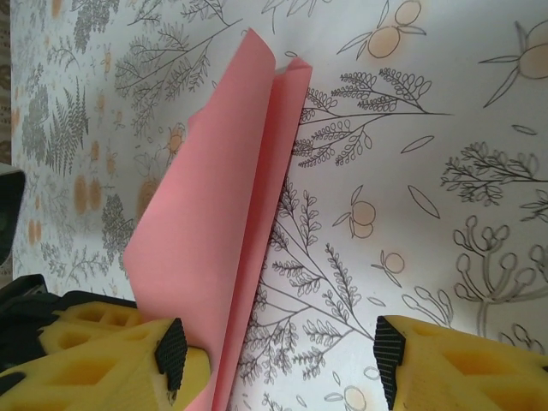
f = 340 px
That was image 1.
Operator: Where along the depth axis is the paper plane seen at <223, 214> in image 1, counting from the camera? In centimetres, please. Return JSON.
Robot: {"value_cm": 12.7}
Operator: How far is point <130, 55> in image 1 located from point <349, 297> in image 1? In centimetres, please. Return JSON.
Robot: {"value_cm": 23.8}
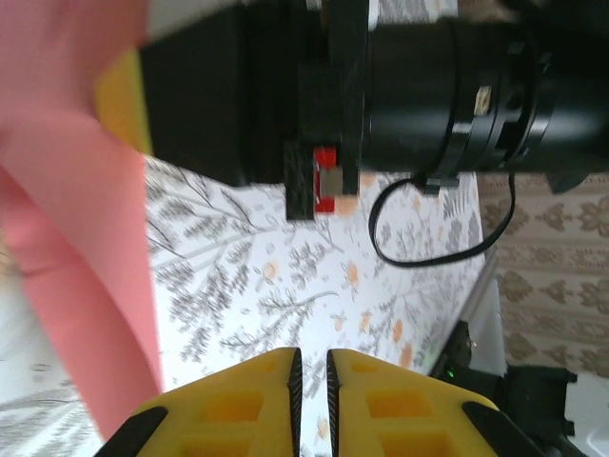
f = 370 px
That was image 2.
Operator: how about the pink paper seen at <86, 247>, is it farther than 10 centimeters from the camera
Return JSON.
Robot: {"value": true}
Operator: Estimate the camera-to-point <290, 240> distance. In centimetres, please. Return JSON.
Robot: {"value_cm": 24.0}
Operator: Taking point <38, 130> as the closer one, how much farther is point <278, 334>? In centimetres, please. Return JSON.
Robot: {"value_cm": 10.0}
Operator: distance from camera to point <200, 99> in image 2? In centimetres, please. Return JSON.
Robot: {"value_cm": 11.9}
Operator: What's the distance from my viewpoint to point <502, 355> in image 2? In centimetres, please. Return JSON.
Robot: {"value_cm": 72.1}
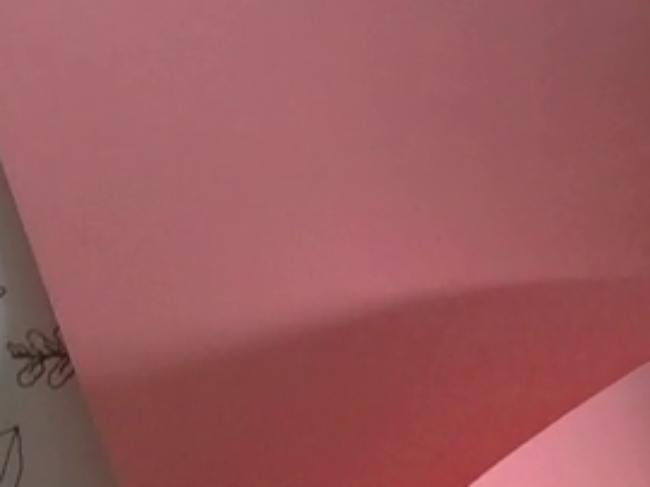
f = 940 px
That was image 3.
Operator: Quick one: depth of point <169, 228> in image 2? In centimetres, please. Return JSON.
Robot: {"value_cm": 17.5}
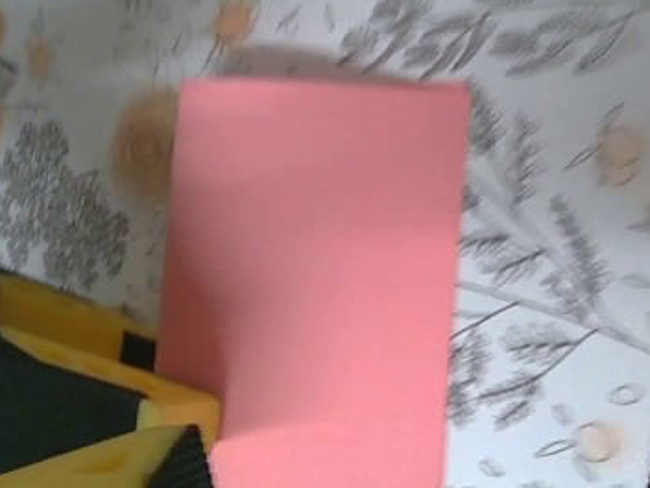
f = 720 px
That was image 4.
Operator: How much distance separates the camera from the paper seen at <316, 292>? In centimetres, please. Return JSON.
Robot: {"value_cm": 20.7}
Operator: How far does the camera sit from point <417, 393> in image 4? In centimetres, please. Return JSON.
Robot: {"value_cm": 19.3}
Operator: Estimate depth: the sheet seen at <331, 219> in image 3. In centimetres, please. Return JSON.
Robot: {"value_cm": 13.5}
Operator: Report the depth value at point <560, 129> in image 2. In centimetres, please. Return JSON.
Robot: {"value_cm": 12.4}
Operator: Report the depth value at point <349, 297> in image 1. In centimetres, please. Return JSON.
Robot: {"value_cm": 12.6}
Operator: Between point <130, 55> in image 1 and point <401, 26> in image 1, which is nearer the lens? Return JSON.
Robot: {"value": "point <401, 26> in image 1"}
